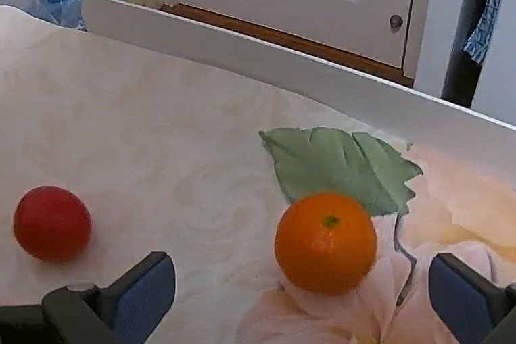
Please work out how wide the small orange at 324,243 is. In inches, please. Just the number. 1.4
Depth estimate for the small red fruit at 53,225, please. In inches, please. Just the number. 7.1
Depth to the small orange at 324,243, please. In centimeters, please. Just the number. 16.9
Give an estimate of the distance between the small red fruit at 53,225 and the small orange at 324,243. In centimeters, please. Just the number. 10.5
